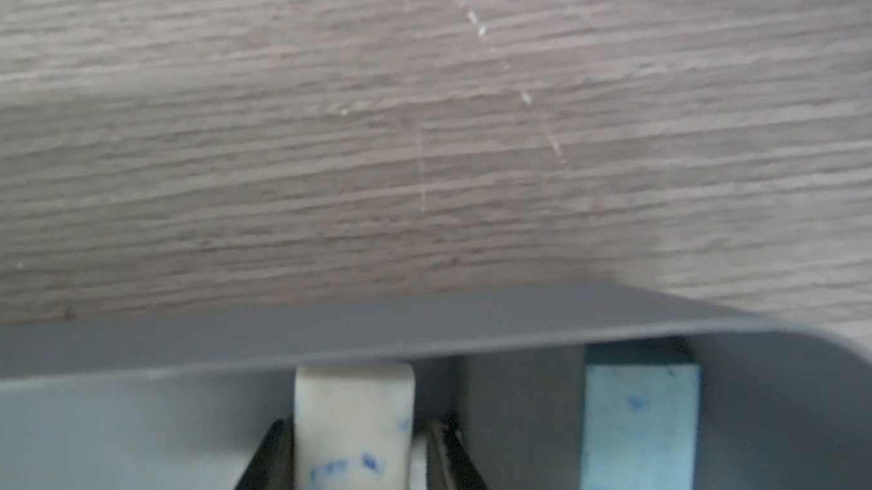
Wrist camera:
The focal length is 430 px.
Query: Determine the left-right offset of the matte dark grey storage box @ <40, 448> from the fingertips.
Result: For the fingers to line up with the matte dark grey storage box, the hand should shift 8.0 cm to the left.
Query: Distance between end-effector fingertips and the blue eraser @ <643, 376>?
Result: The straight-line distance between the gripper tips and the blue eraser @ <643, 376> is 5.6 cm.
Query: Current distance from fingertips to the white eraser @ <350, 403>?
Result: The distance from the fingertips to the white eraser @ <350, 403> is 2.1 cm.
